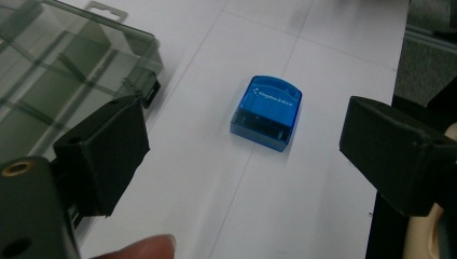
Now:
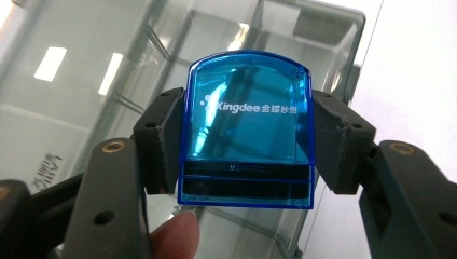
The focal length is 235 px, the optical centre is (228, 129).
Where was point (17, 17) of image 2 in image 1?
out of view
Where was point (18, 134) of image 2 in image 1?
out of view
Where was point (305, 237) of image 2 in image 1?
hidden
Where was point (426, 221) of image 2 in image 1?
on the gripper
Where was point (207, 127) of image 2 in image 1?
out of view
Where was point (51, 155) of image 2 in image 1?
out of view
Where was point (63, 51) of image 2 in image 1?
out of view
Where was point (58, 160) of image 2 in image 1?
out of view
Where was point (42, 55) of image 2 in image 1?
out of view
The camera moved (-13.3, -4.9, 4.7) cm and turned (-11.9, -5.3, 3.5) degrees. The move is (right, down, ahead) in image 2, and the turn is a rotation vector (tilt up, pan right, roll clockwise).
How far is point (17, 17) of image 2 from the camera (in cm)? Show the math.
In image 1: out of view, so can't triangulate
Estimated depth ≈ 20.1 cm
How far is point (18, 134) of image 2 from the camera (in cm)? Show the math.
In image 1: out of view, so can't triangulate
Estimated depth ≈ 18.5 cm
